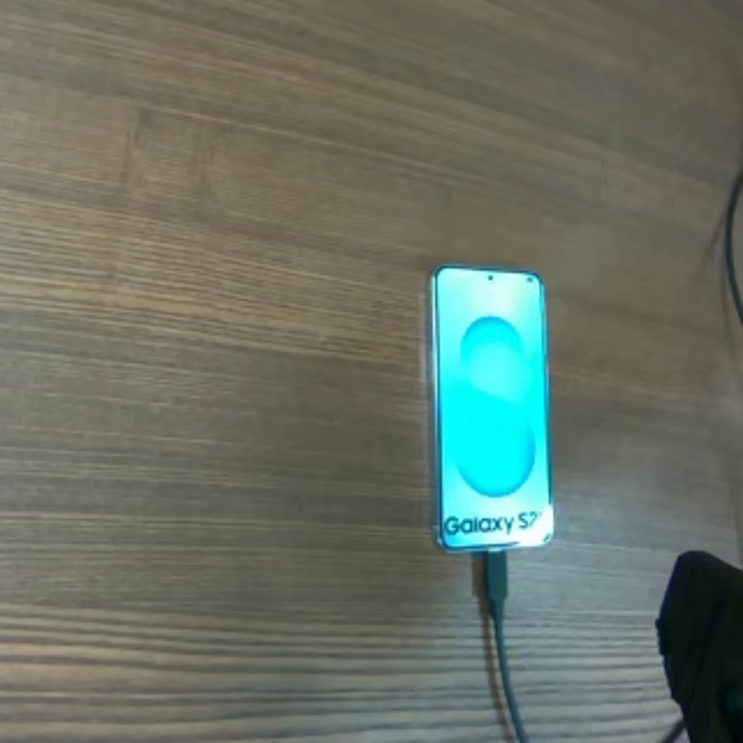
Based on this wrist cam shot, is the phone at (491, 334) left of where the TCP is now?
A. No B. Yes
A
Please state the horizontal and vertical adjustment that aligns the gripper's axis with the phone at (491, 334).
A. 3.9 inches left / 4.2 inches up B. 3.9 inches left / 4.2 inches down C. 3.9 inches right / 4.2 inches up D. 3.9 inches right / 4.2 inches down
D
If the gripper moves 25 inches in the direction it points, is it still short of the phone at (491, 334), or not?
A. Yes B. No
B
